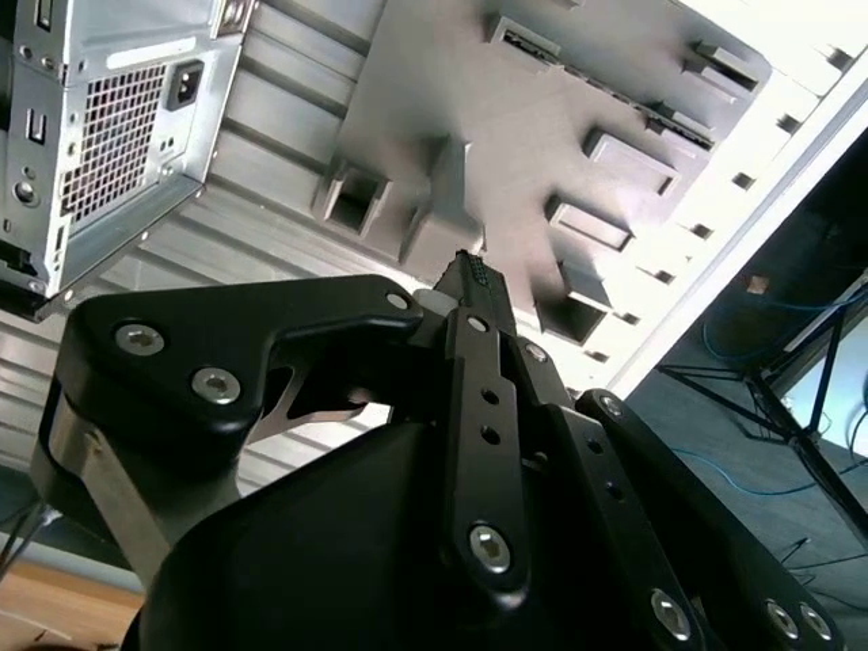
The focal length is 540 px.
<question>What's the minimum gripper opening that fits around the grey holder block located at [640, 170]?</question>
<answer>1.9 cm</answer>
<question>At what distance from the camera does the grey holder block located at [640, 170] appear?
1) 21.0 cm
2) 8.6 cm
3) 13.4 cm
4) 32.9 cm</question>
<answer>4</answer>
